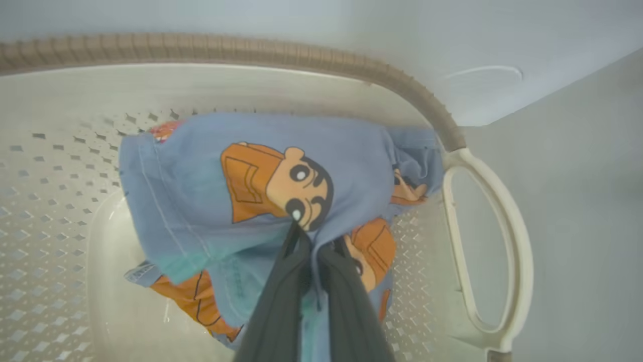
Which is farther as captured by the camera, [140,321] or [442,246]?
[140,321]

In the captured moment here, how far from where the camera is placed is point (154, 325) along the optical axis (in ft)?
0.665

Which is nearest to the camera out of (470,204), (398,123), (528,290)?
(528,290)

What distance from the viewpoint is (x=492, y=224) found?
30.5 cm

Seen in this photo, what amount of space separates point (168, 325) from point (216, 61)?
0.217 meters

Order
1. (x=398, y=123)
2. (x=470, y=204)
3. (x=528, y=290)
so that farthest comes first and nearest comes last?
(x=470, y=204)
(x=398, y=123)
(x=528, y=290)

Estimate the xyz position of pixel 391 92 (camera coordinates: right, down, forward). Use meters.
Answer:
(0.040, -0.047, 0.138)

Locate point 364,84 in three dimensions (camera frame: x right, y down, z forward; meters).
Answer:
(0.026, -0.051, 0.138)

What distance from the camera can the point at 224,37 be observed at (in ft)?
0.381

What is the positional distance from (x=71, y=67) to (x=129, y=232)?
0.512 ft

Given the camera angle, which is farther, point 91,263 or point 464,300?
point 91,263

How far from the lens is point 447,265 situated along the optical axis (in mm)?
141

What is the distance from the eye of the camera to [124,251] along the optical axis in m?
0.208

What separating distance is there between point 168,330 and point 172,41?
22.2 cm

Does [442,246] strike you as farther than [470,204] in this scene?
No

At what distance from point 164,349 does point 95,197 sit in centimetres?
13.8

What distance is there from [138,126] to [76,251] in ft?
0.433

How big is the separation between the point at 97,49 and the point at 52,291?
0.197 meters

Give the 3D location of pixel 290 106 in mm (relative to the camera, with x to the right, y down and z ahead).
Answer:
(-19, -44, 159)

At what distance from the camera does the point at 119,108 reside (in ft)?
0.434

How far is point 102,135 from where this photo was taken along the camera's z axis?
0.492 feet

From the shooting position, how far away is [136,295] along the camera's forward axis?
0.203m

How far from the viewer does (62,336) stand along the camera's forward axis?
0.573 feet
